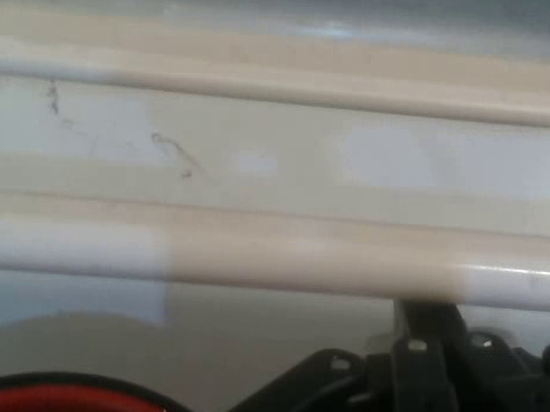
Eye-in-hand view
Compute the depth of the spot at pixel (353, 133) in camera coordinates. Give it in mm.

344 mm

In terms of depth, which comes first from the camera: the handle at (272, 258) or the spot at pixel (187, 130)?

the handle at (272, 258)

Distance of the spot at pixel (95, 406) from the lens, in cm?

21 cm

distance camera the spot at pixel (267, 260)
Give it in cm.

18 cm

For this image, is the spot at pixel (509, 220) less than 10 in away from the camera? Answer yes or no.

no

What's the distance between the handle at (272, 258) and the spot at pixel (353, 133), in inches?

7 in

